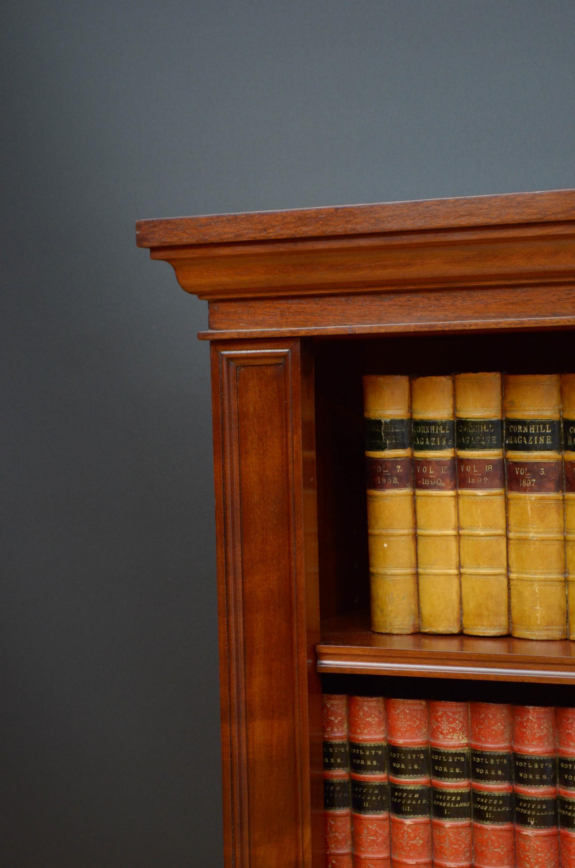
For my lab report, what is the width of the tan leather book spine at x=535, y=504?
Approx. 45 millimetres.
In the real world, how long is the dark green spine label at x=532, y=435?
Approx. 48 millimetres.
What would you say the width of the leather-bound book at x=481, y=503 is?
Approx. 41 millimetres.
